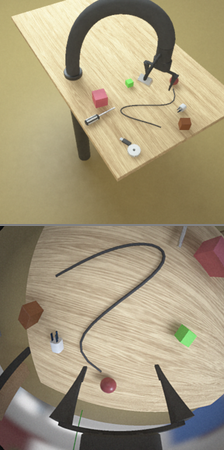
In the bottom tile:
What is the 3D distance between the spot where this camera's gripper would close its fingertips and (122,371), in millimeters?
95

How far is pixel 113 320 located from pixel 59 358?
179 mm

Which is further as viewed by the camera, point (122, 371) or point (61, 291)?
point (122, 371)

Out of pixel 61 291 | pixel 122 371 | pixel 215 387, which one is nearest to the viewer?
pixel 61 291

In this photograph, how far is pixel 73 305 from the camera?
172 mm

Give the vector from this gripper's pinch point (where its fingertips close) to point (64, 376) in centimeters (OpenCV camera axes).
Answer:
(-16.4, 7.2, 12.7)

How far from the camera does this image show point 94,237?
0.108m

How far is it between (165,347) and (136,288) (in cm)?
13.3

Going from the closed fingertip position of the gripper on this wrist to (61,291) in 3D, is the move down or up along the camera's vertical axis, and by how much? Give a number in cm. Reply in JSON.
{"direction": "up", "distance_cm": 13.0}

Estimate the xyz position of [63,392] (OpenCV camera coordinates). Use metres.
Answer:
(-0.201, 0.216, 0.340)

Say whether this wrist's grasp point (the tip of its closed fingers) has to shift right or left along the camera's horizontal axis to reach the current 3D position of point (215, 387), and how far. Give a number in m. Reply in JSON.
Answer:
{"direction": "right", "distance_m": 0.518}

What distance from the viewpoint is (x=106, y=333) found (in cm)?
19.2

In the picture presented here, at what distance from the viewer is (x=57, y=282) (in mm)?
152

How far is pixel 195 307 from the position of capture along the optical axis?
5.59 inches

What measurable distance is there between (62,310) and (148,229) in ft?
0.705

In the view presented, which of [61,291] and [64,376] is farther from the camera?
[64,376]

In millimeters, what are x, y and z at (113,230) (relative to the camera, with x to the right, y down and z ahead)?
(-5, -175, 99)

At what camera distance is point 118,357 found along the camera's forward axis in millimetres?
217

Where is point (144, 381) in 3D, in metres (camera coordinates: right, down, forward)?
(0.086, 0.121, 0.251)

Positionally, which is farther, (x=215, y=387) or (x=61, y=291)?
(x=215, y=387)

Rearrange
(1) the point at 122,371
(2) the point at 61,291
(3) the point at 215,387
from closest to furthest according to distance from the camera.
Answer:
(2) the point at 61,291 < (1) the point at 122,371 < (3) the point at 215,387

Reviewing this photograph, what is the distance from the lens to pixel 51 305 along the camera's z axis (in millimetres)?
175

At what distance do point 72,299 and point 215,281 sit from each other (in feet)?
0.954

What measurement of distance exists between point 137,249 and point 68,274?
12.2cm

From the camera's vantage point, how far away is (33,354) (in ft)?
0.838

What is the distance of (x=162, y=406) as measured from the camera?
1.119 ft

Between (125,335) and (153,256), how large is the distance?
0.150 meters
